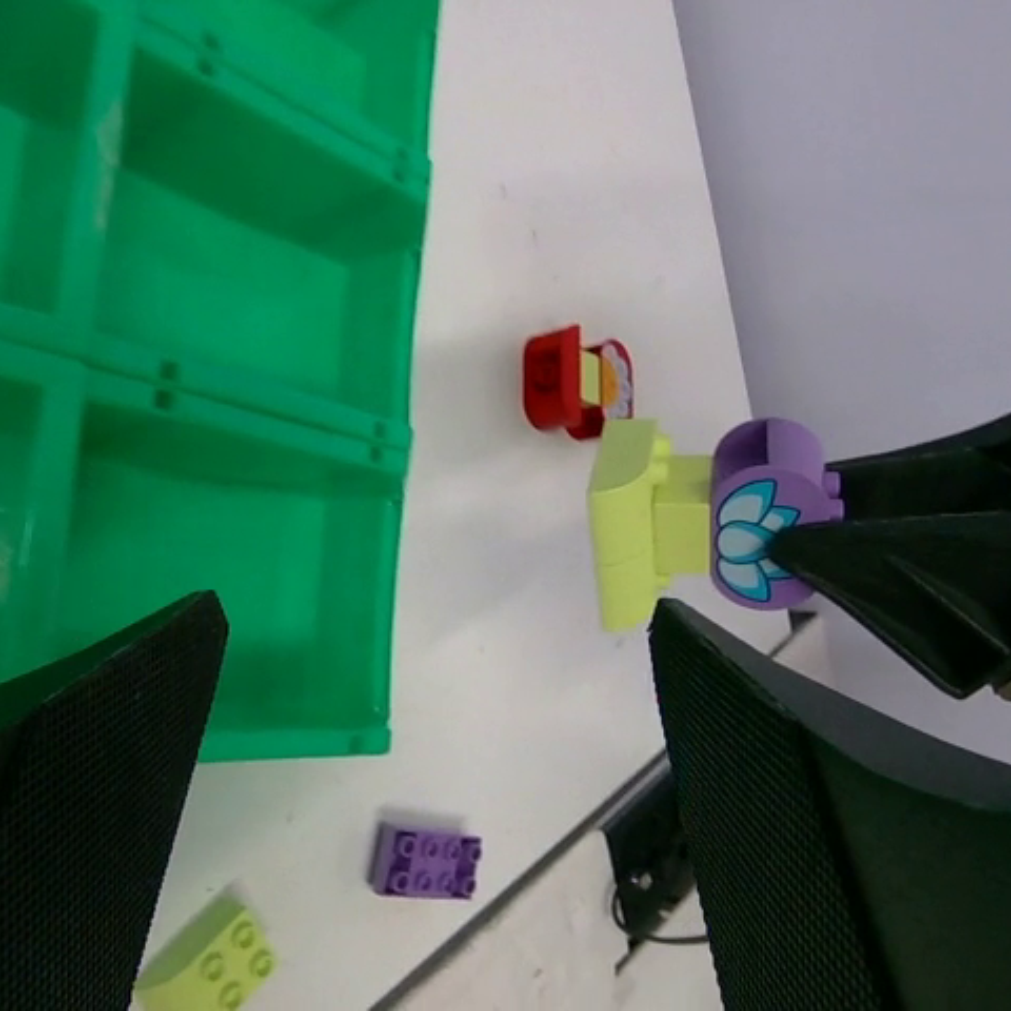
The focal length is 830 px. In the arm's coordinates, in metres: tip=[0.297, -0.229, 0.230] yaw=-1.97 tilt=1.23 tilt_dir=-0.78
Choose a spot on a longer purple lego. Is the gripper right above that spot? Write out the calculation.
Longer purple lego: pixel (418, 862)
Spot straight below the gripper: (28, 630)
Error right in the picture ≈ 0.187 m
Error up in the picture ≈ -0.107 m
Picture right, in the arm's axes = (cos(yaw), sin(yaw)) = (cos(-1.97), sin(-1.97)) = (-0.389, -0.921)
Picture up, in the arm's axes = (-sin(yaw), cos(yaw)) = (0.921, -0.389)
Move = error right × picture right + error up × picture up = 0.187 × (-0.389, -0.921) + (-0.107) × (0.921, -0.389) = (-0.171, -0.131) m
New position = tip + move = (0.297, -0.229) + (-0.171, -0.131) = (0.126, -0.360) m
Length of the move = √((-0.171)² + (-0.131)²) = 0.215 m
Lined up (within 0.02 m)? 0.215 ≥ 0.02, so no
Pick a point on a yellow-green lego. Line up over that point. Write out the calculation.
Yellow-green lego: pixel (647, 493)
Spot straight below the gripper: (28, 630)
Error right in the picture ≈ 0.141 m
Error up in the picture ≈ 0.049 m
Picture right, in the arm's axes = (cos(yaw), sin(yaw)) = (cos(-1.97), sin(-1.97)) = (-0.389, -0.921)
Picture up, in the arm's axes = (-sin(yaw), cos(yaw)) = (0.921, -0.389)
Move = error right × picture right + error up × picture up = 0.141 × (-0.389, -0.921) + 0.049 × (0.921, -0.389) = (-0.010, -0.149) m
New position = tip + move = (0.297, -0.229) + (-0.010, -0.149) = (0.287, -0.378) m
Length of the move = √((-0.010)² + (-0.149)²) = 0.149 m
Lined up before the move (within 0.02 m)? 0.149 ≥ 0.02, so no
